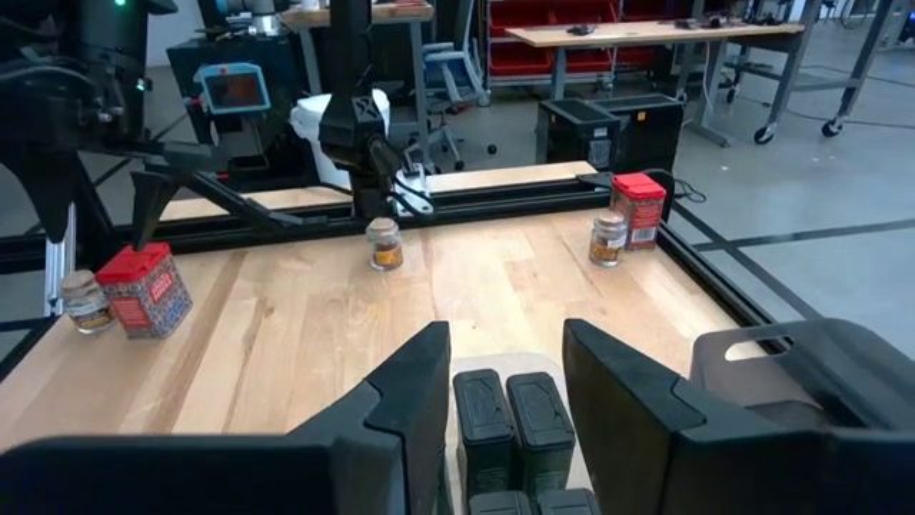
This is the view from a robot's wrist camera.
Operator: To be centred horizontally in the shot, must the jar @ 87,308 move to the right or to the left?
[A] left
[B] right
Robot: B
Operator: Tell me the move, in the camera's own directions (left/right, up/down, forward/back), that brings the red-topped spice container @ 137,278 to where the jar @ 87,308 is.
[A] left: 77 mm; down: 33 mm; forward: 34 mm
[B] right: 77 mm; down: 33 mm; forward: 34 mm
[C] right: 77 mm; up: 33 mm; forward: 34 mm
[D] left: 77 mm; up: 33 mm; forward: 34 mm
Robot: A
